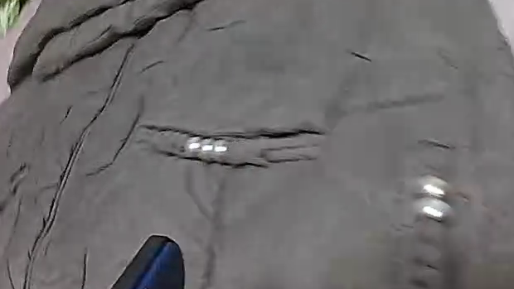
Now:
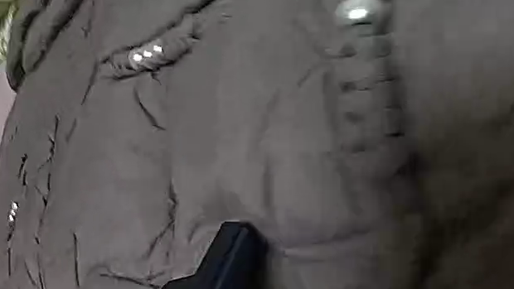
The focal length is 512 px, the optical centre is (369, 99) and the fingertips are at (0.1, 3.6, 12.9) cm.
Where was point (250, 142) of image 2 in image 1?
[313, 268]
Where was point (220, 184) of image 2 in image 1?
out of view
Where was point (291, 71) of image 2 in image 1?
[364, 229]
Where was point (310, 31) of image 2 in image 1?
[387, 206]
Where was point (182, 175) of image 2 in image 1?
[229, 267]
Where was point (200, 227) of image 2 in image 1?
out of view
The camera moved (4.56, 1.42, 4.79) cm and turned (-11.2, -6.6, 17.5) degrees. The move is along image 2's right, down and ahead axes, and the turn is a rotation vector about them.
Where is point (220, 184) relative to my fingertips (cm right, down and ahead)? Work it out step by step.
In image 1: out of view, so can't triangulate
Estimated depth ~ 12.6 cm
Right of the camera ~ -3.8 cm
Down from the camera ~ 2.2 cm
Offset = (right, down, depth) - fingertips = (-3.8, 2.2, 12.6) - (0.1, 3.6, 12.9) = (-3.9, -1.4, -0.3) cm
Would the fingertips close on that exact spot? maybe
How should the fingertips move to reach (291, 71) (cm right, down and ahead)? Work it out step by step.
In image 1: (364, 229)
Lens distortion: small
Without the rotation = (364, 229) rotated by (11.2, 6.6, -17.5) degrees = (445, 115)
Parallax in x = 445 - 291 = 154 px
Pixels from centre = 445 - 369 = 76 px
Depth = (focal length * move right - pixels from centre * move ahead) / parallax = (512 * 4.56 - 76 * 4.79) / 154 = (2334.72 - 364.04) / 154 = 1970.68 / 154 = 12.8 cm
Right of the camera = (x - centre x) * depth / focal length = (291 - 369) * 12.8 / 512 = -2.0 cm
Down from the camera = (y - centre y) * depth / focal length = (71 - 99) * 12.8 / 512 = -0.7 cm
Offset = (right, down, depth) - fingertips = (-2.0, -0.7, 12.8) - (0.1, 3.6, 12.9) = (-2.1, -4.3, -0.1) cm
Would the fingertips close on that exact spot? no
